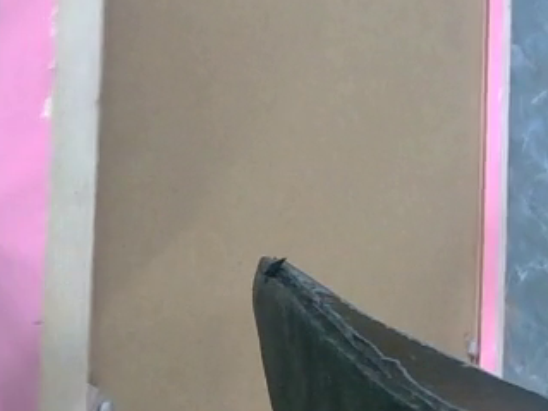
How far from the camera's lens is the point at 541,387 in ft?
1.516

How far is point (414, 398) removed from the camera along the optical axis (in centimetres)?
8.6

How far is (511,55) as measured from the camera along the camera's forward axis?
0.433 m

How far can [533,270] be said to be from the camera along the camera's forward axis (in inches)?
18.16

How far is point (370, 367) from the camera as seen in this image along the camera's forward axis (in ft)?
0.316

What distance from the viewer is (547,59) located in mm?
468
